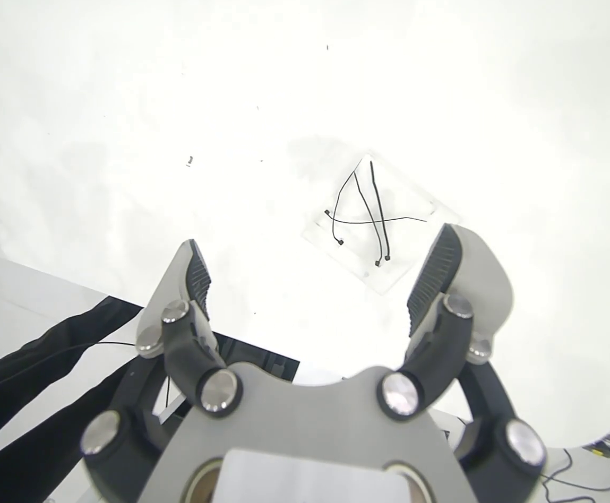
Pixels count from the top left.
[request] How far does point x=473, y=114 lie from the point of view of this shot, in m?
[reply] Around 0.18 m.
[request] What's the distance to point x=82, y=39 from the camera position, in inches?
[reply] Close to 8 in.
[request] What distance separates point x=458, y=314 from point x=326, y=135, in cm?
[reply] approx 18 cm
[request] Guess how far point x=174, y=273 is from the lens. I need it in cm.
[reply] Estimated at 10 cm.
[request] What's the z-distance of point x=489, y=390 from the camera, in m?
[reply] 0.07 m from the camera.
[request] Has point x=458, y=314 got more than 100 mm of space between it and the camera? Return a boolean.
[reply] False
